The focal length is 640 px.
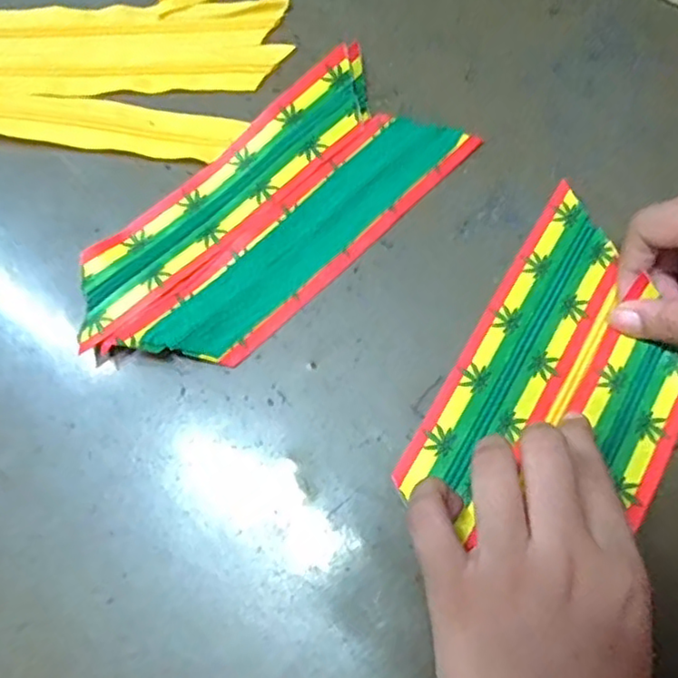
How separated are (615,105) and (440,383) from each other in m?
0.187

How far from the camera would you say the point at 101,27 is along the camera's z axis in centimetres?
36.3

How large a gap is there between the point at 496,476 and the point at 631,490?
8.0 centimetres

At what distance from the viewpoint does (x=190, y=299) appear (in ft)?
0.985

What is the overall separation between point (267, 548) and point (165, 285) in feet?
0.417

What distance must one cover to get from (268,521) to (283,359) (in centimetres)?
7.1

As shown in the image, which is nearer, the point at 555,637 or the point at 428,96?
the point at 555,637

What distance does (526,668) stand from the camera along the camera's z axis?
19.8 cm

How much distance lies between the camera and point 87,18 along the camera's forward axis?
0.368 meters

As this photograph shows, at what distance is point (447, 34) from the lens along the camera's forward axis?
0.358 m

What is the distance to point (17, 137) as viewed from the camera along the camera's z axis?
339 millimetres

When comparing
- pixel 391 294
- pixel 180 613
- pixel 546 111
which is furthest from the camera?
pixel 546 111

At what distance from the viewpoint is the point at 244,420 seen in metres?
0.287

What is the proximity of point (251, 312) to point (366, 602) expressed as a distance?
135mm

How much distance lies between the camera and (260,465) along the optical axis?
279mm

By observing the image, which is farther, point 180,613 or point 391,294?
point 391,294

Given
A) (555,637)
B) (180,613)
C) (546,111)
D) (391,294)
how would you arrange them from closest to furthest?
(555,637) → (180,613) → (391,294) → (546,111)

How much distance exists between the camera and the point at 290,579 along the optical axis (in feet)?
0.865

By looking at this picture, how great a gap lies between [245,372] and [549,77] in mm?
230

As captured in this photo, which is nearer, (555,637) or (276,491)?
(555,637)

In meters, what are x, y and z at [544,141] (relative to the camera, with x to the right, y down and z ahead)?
(0.109, -0.104, 0.332)

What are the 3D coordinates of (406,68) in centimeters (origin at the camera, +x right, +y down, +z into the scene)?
(3.7, -14.9, 35.1)

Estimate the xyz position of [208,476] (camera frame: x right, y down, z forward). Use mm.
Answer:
(-55, 59, 280)
